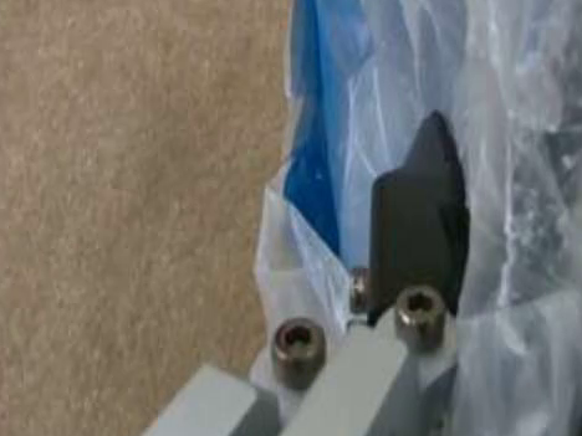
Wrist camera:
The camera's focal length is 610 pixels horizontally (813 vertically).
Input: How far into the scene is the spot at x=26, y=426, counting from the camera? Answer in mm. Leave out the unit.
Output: 390
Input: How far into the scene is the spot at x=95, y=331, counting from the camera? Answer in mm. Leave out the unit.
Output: 402
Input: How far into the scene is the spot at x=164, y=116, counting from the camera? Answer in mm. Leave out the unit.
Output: 443
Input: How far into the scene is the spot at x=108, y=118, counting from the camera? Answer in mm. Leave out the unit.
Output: 444
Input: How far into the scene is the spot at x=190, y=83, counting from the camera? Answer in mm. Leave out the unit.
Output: 449
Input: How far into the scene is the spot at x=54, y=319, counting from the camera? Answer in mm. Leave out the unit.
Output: 407
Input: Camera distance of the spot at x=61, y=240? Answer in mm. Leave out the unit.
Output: 421
